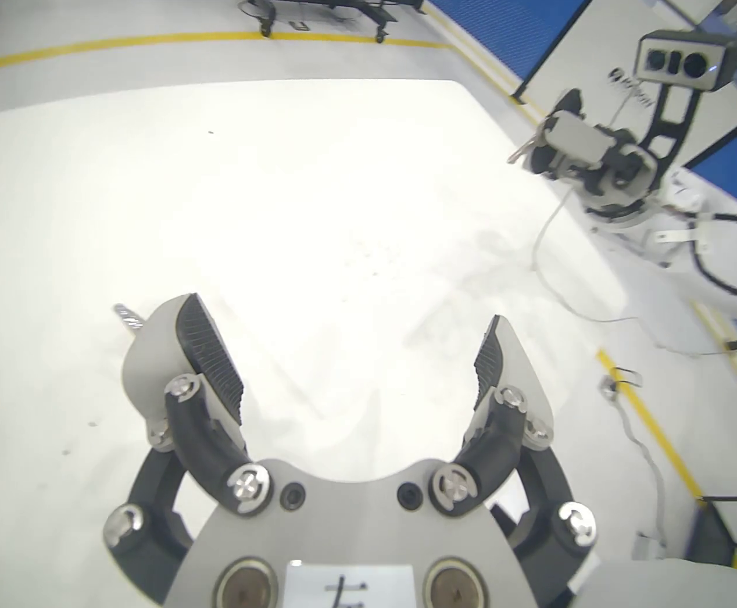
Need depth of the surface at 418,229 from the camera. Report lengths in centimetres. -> roughly 37.7 cm
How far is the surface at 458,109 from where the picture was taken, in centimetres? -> roughly 55.2 cm
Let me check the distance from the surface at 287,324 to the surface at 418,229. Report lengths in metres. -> roughly 0.219 m
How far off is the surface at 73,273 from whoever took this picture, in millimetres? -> roughly 209 mm
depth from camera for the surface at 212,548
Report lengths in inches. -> roughly 2.0 in
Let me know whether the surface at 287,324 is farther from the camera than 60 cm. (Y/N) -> N
